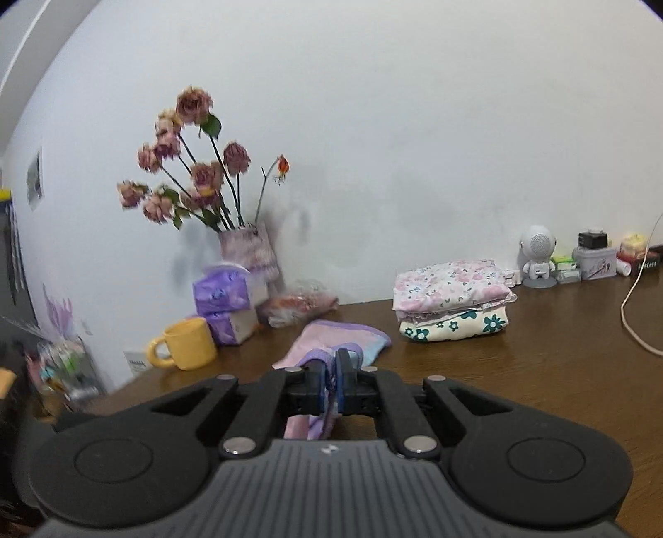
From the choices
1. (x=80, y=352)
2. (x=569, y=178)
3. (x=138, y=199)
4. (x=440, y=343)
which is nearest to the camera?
(x=440, y=343)

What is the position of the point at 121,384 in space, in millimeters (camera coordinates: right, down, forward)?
(-1135, 562, 1308)

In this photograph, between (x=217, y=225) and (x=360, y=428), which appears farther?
(x=217, y=225)

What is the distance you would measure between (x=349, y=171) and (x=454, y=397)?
685mm

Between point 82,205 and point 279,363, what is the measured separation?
1317 mm

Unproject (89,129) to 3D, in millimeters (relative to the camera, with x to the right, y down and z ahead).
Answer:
(-1072, -665, 924)

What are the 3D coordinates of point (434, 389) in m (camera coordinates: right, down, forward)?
(0.028, 0.031, 0.079)

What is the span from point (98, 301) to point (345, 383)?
62.38 inches

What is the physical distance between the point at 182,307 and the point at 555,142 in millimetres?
1202

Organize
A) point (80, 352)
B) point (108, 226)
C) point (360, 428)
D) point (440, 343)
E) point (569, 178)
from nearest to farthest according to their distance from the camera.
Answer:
point (360, 428)
point (440, 343)
point (569, 178)
point (108, 226)
point (80, 352)

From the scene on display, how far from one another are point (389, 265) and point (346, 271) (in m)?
0.109

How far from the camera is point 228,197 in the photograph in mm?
708

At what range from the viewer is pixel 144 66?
0.763 metres

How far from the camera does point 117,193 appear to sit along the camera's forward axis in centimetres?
96.2

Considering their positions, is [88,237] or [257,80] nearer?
[257,80]

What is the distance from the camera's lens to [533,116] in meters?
0.518

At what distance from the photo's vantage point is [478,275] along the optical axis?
434mm

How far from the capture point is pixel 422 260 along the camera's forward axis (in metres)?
0.692

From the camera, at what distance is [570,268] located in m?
0.524

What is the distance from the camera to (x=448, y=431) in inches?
2.57

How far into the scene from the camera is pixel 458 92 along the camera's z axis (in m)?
0.561

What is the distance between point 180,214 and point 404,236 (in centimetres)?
52.9

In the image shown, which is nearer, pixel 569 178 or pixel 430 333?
pixel 430 333
